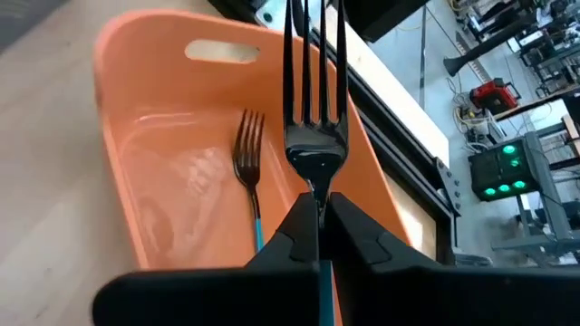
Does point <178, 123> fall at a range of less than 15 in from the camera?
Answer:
Yes.
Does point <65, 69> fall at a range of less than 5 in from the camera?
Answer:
No.
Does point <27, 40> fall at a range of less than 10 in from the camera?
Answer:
Yes.
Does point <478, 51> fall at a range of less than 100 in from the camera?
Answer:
No.
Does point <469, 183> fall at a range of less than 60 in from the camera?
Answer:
No.
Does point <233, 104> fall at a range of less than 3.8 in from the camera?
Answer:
No.
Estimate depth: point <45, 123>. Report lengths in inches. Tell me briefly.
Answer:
Approximately 6.0 in.
